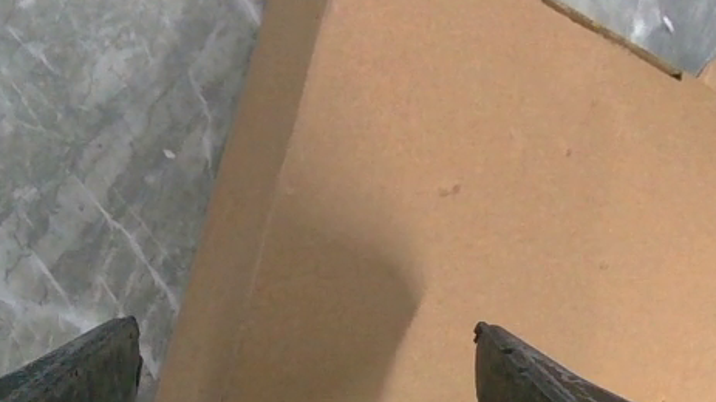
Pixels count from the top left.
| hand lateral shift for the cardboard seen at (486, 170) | Right by 47 millimetres. |
